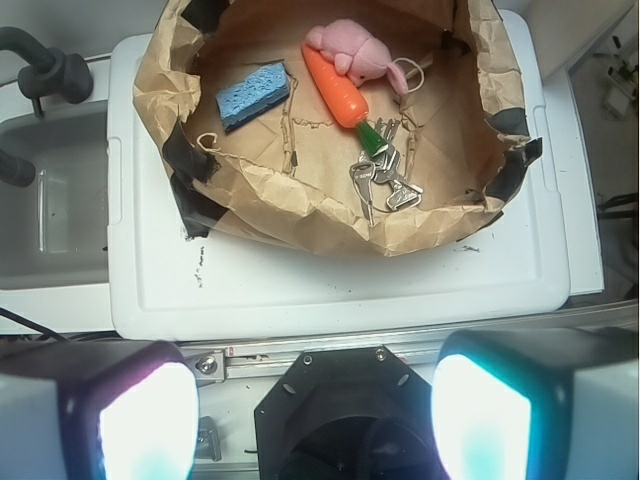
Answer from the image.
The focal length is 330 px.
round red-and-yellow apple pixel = round red-and-yellow apple not found
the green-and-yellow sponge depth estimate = not in the image
